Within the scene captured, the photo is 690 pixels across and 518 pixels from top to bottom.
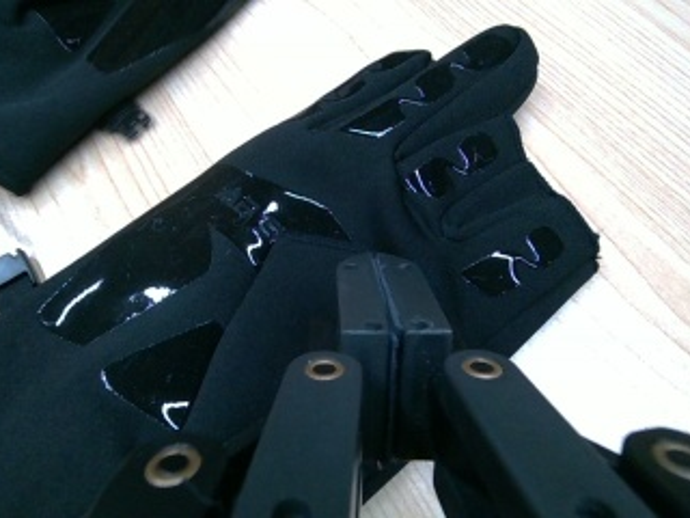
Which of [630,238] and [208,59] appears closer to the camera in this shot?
[630,238]

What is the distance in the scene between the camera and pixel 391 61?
0.541 ft

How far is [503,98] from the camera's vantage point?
15.8 centimetres

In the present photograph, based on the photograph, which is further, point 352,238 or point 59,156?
point 59,156

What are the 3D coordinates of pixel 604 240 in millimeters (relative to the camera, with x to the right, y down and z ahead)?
(80, -6, 145)

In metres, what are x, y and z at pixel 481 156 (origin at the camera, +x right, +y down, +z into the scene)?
(0.042, -0.031, 0.144)

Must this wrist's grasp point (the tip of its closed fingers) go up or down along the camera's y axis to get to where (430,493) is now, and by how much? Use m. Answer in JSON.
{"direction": "down", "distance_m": 0.041}

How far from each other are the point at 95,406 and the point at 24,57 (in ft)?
0.449

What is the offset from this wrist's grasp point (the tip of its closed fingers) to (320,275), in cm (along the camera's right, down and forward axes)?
(-1.2, -0.2, 0.6)

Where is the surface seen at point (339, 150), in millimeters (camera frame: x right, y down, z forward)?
(-2, -32, 136)

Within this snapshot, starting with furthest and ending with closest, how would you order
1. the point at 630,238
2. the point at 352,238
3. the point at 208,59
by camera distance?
the point at 208,59, the point at 630,238, the point at 352,238

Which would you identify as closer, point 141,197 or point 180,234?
point 180,234

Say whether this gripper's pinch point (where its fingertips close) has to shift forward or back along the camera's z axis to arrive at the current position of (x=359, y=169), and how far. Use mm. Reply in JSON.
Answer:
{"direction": "forward", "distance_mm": 21}

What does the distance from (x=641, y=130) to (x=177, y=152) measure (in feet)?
0.519

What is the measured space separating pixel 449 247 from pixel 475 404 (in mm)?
69

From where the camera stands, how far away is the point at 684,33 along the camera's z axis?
0.187m

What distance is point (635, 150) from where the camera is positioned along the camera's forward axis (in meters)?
0.161

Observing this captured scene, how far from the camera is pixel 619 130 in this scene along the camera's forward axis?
164 mm

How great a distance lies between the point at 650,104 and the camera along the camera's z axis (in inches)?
6.68

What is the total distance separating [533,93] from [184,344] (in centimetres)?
14.5

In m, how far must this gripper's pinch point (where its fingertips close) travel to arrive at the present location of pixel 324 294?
0.012

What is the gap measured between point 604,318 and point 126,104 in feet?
0.543

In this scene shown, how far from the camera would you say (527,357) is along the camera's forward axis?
12.6 cm

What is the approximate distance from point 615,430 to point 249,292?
0.329 ft

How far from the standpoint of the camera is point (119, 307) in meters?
0.108

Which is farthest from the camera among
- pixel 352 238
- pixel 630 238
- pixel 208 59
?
pixel 208 59

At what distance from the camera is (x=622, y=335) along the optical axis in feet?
0.435
